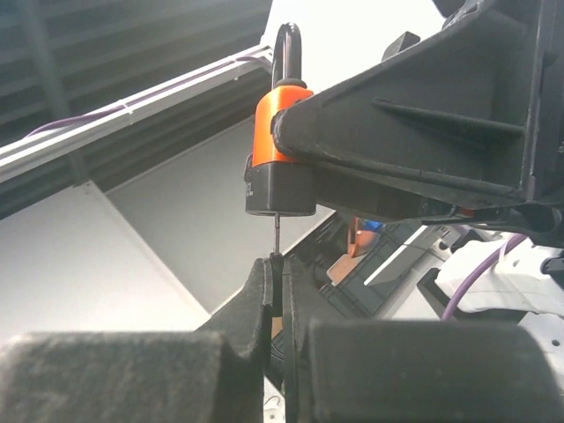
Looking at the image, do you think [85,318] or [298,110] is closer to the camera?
[298,110]

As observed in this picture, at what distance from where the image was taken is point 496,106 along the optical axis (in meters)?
0.132

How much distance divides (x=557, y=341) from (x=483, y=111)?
1.213 ft

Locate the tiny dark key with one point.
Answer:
(276,231)

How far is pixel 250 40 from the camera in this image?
2743mm

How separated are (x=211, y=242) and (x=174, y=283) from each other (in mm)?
467

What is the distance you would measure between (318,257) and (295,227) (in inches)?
11.51

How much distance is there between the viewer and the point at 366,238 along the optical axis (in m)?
2.617

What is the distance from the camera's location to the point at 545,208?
21.4 centimetres

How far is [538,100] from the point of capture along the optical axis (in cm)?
13.0

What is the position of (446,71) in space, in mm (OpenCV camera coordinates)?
(56, -48, 129)

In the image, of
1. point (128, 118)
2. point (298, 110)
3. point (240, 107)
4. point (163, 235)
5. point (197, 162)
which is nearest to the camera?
point (298, 110)

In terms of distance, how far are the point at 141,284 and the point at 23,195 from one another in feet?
2.762

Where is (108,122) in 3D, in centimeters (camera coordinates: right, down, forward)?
(-27.2, -13.9, 60.2)

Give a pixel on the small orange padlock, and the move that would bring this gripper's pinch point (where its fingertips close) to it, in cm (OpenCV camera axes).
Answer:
(264,133), offset (0.0, -4.5, -2.1)

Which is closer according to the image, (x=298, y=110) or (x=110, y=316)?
(x=298, y=110)

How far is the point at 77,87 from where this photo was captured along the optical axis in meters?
1.979

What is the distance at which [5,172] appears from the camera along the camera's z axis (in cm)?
52.6

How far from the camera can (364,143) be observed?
12.1 centimetres
